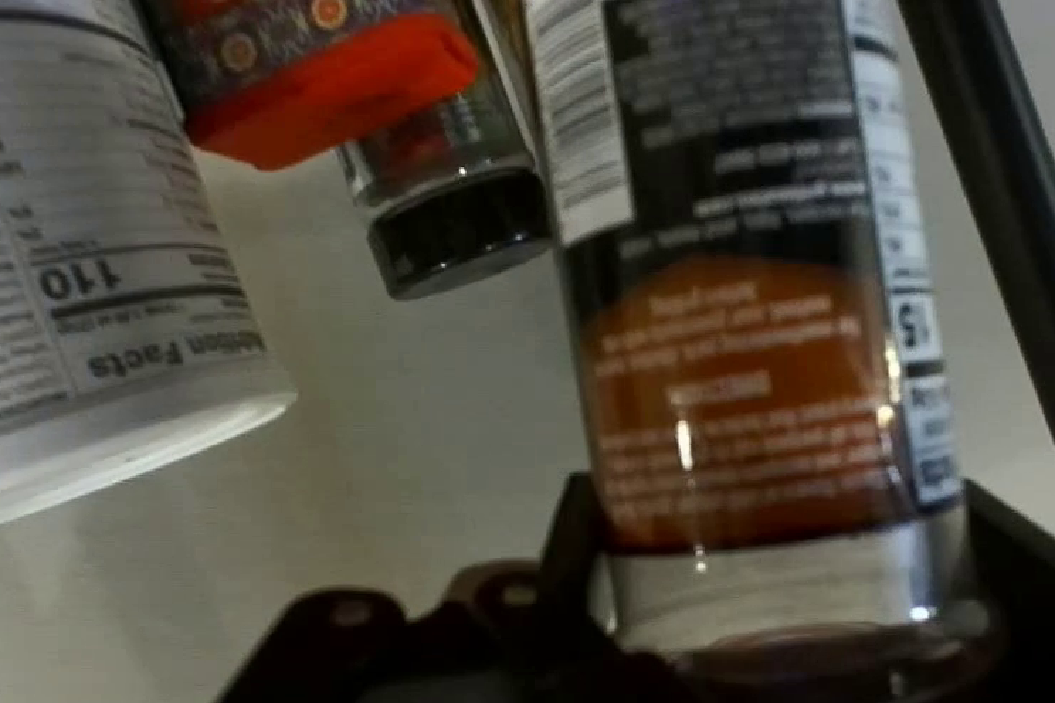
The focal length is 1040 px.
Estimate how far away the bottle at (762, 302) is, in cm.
13.0
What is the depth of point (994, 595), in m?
0.138
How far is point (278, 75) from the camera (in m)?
0.228
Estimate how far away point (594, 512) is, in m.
0.143
